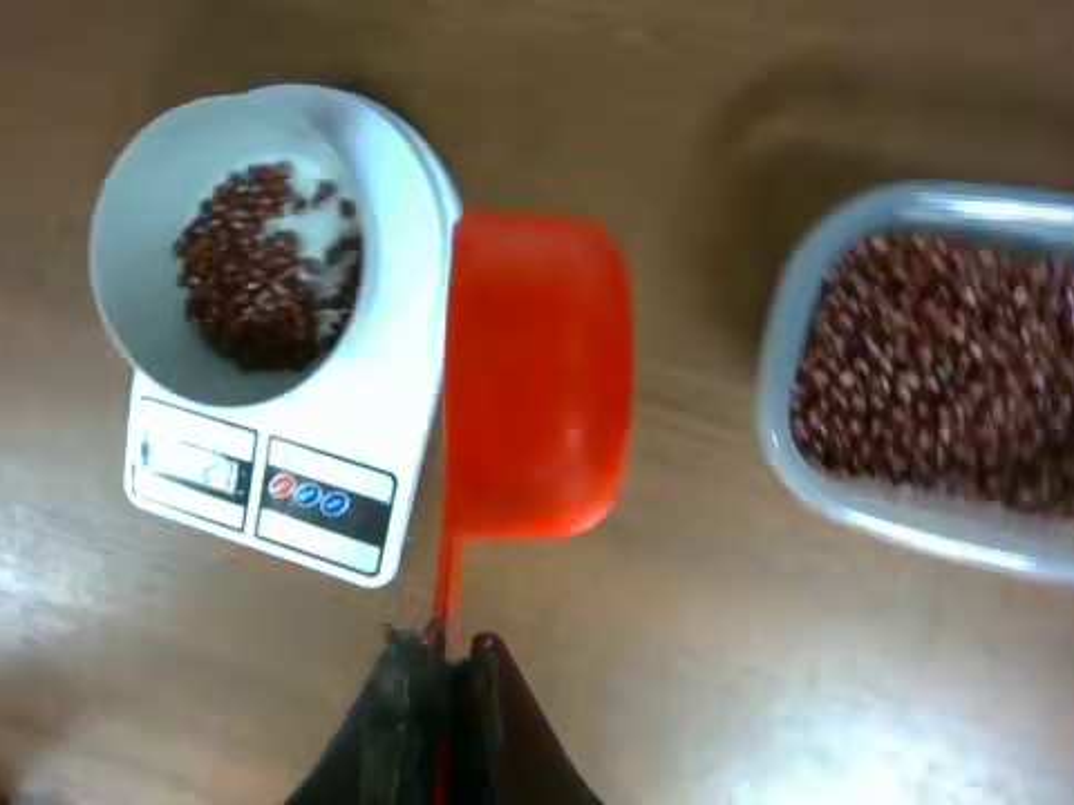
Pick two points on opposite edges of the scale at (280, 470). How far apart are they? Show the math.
Real size ≈ 21.9 cm
Edges: (240, 541), (290, 85)
Size in the image = √((290 - 240)² + (541 - 85)²) = 459 px
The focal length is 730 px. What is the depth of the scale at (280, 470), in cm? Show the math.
Distance = focal length · real size / size in the image = 730 · 21.9 / 459 = 34.8 cm
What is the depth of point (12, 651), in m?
0.429
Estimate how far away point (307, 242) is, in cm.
31.8
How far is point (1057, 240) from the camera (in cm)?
23.8
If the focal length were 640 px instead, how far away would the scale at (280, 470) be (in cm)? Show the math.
Distance = focal length · real size / size in the image = 640 · 21.9 / 459 = 30.5 cm
